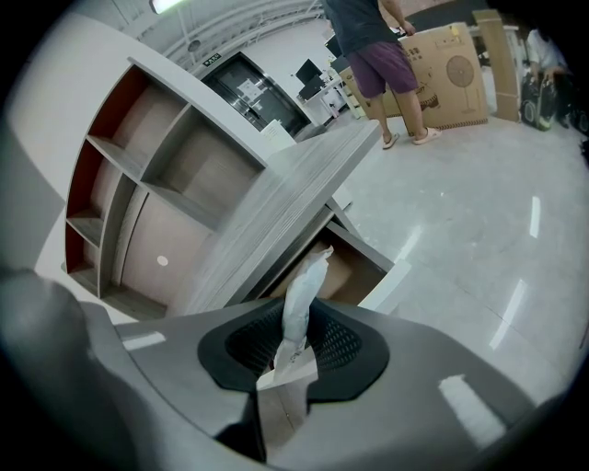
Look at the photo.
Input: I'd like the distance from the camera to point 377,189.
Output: The camera is 91.5cm from point 377,189.
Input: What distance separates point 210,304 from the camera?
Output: The depth is 14.1cm.
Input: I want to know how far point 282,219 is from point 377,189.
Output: My estimate is 104.3cm.
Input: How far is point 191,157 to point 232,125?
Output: Around 17.4cm, point to point.
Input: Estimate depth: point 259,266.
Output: 11.4cm.
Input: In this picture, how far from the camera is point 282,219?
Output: Approximately 12.6cm.
